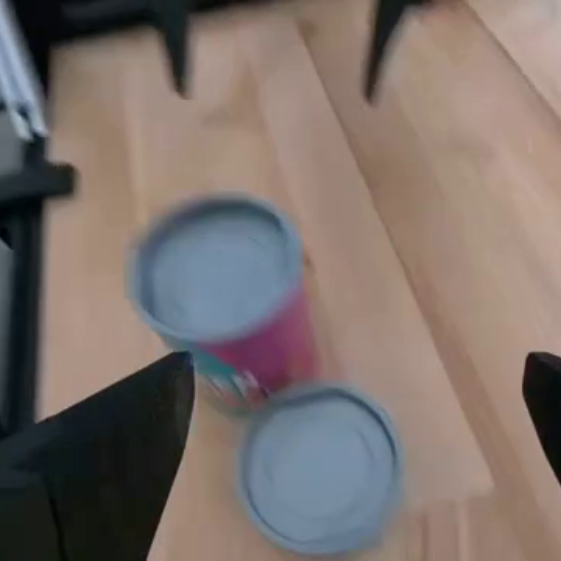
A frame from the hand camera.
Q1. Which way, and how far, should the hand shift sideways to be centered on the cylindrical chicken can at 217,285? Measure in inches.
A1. Left by 1.9 inches

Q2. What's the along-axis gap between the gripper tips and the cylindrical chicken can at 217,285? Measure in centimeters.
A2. 7.2 centimeters

